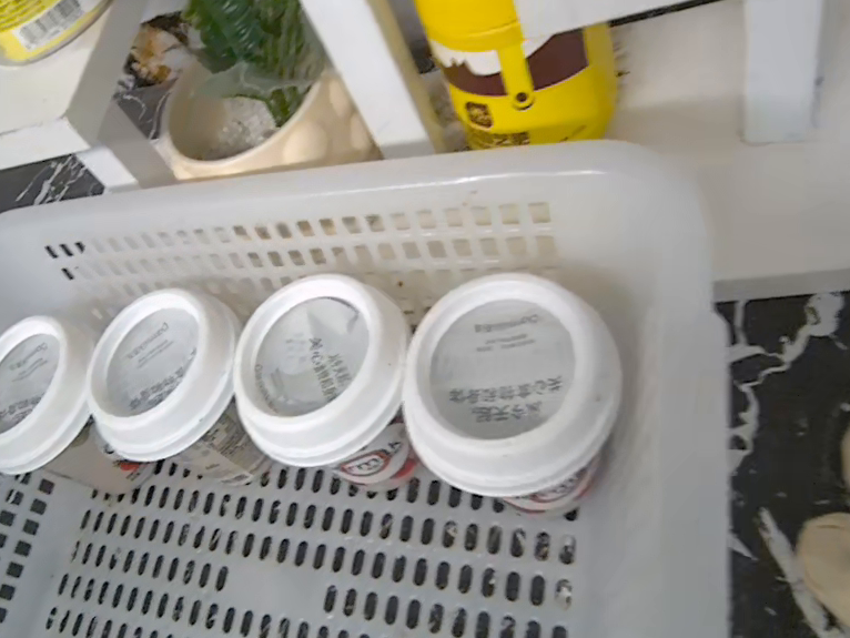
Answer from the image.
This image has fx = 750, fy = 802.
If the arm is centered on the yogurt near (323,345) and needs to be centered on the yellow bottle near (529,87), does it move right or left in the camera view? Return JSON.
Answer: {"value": "right"}
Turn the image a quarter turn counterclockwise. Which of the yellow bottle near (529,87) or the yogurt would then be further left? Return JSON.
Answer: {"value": "the yellow bottle"}
